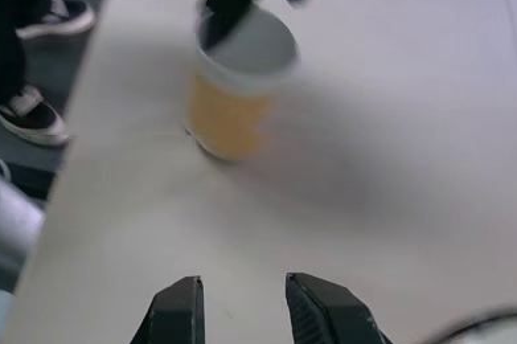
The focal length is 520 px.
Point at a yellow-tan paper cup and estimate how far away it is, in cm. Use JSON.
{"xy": [238, 77], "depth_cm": 30.1}
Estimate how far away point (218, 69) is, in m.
0.30
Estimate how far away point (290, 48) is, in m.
0.30
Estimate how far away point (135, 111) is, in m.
0.40
